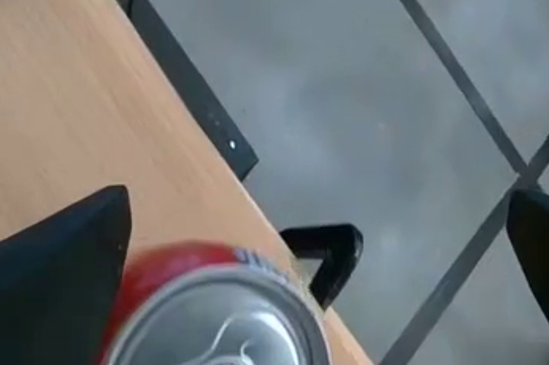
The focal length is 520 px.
Getting the TCP in line with the red canned beverage takes 25 millimetres to the left and 26 millimetres down.
The red canned beverage appears at a camera distance of 108 millimetres.
